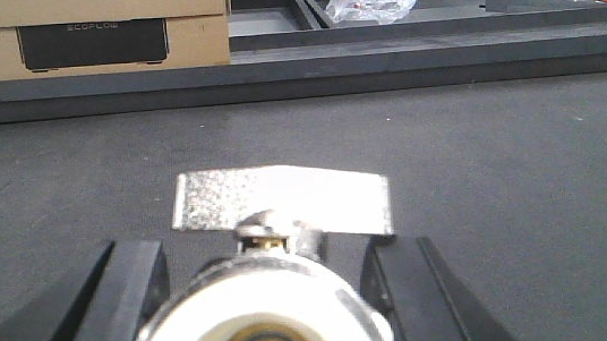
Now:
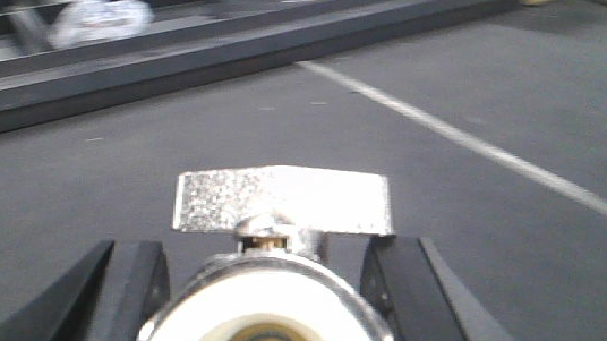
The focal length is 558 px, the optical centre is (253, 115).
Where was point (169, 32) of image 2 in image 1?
[455, 21]
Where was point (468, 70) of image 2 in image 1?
out of view
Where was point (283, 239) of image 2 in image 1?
moved
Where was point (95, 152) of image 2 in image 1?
[391, 130]
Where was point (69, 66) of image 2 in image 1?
[355, 44]
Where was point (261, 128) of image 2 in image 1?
[568, 136]
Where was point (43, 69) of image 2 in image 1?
[331, 45]
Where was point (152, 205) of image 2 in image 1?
[457, 193]
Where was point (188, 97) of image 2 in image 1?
[478, 91]
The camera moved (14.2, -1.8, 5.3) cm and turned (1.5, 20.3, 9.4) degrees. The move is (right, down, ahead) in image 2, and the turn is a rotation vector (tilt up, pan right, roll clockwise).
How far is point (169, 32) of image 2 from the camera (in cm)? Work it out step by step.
Match in image 1: (455, 21)
Lens distortion: small
Without the rotation = (455, 21) rotated by (-1.5, -20.3, -9.4) degrees = (234, 27)
Shift in x = 234 - 169 = 65 px
Pixels from centre = 234 - 253 = -19 px
Depth = (focal length * move right - pixels from centre * move ahead) / shift = (558 * 14.2 - (-19) * 5.3) / 65 = (7923.6 - (-100.7)) / 65 = 8024.3 / 65 = 123.5 cm
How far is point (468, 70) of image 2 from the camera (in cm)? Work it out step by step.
Match in image 1: out of view, so can't triangulate
Depth by eye ≈ 114.6 cm
